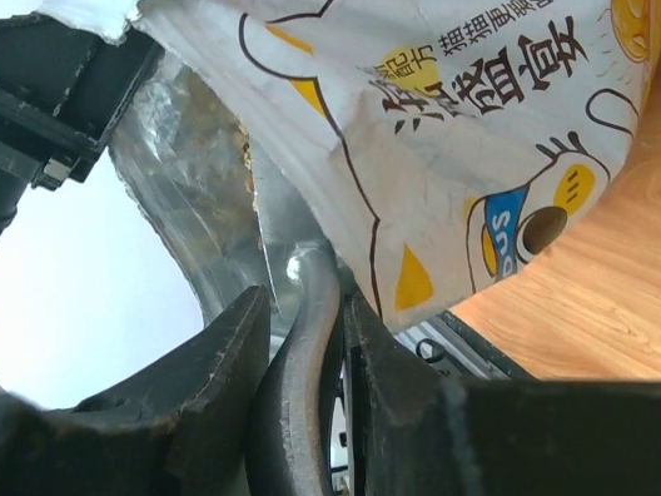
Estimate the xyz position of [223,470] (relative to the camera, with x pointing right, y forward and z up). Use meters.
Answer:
(-0.017, 0.087, -0.036)

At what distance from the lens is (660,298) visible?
318mm

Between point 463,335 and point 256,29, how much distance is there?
1.627 feet

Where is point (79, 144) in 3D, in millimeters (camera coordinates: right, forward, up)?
(-110, 233, 45)

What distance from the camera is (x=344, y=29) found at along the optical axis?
163mm

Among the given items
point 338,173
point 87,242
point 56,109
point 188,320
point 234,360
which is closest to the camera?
point 234,360

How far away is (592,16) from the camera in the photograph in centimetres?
20.1

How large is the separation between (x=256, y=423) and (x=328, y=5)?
12.4 cm

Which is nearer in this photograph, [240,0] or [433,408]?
[433,408]

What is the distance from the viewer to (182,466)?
0.064 meters

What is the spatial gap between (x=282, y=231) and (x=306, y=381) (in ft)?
0.163

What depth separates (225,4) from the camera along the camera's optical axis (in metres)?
0.164

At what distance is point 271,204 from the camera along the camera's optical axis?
14.5 cm

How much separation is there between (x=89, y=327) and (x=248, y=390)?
73.9 centimetres

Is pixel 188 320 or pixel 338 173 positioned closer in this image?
pixel 338 173

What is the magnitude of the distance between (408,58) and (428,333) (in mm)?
524

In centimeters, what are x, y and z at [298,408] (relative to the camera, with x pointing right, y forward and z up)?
(-0.6, 10.1, -3.0)

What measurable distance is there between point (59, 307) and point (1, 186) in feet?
1.874

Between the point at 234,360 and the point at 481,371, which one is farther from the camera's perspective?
the point at 481,371

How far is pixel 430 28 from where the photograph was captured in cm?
17.6

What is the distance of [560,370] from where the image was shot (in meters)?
0.421

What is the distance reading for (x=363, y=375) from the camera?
0.301ft

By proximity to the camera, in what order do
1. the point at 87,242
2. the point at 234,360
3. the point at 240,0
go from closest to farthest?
the point at 234,360
the point at 240,0
the point at 87,242
